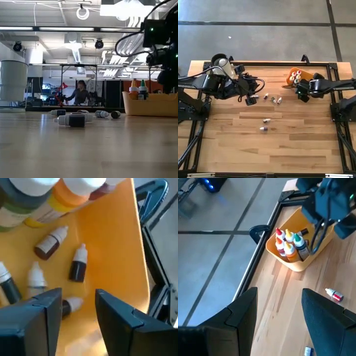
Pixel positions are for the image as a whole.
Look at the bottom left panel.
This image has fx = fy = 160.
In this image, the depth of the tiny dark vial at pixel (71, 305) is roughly 18.3 centimeters.
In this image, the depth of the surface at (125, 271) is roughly 18.2 centimeters.
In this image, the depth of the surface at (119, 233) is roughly 17.7 centimeters.
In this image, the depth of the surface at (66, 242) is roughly 20.0 centimeters.
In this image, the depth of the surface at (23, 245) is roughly 16.5 centimeters.
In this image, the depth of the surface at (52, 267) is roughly 18.6 centimeters.
